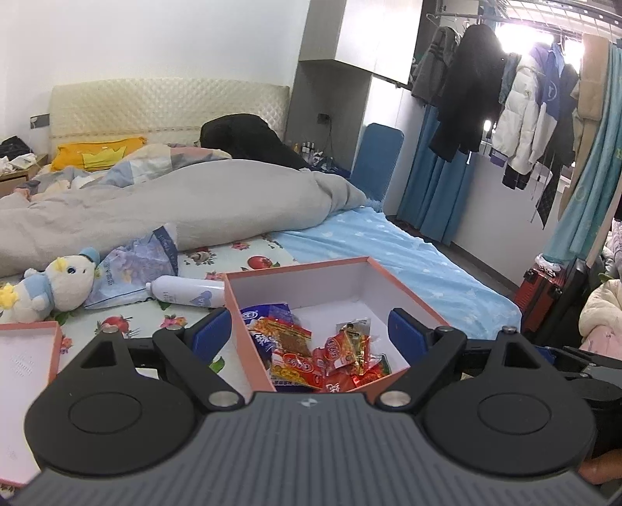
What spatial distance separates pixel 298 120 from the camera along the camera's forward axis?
2238 millimetres

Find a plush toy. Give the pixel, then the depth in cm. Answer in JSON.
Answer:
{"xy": [65, 282], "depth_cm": 42.5}

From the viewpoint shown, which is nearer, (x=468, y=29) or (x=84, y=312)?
(x=84, y=312)

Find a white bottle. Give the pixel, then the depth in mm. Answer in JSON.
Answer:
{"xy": [186, 294], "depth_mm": 563}

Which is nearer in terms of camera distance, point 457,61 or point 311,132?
point 457,61

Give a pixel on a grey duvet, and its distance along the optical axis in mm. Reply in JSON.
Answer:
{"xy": [174, 206], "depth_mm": 812}

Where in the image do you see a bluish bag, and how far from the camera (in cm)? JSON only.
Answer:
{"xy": [135, 265], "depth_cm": 56.6}

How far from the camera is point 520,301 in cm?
147.2

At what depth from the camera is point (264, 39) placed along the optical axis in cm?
180.4

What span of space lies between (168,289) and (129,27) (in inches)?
77.49

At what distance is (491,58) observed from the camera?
1.088 meters

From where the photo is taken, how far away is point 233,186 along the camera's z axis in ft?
3.197

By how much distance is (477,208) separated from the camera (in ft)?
7.313

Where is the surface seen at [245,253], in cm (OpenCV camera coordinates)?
(-18.4, 2.7, 81.5)

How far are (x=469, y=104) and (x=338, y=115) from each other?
1200 millimetres

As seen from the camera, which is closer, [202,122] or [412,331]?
[412,331]

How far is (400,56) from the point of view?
6.104 feet

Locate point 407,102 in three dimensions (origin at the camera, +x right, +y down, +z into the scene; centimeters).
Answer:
(82.6, -119.9, 216.0)

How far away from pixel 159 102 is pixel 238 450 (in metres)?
2.121

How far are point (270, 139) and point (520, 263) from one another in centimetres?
211.4

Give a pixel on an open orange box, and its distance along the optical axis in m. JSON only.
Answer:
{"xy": [401, 289], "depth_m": 0.584}

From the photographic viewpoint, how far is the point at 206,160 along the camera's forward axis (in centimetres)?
108.4
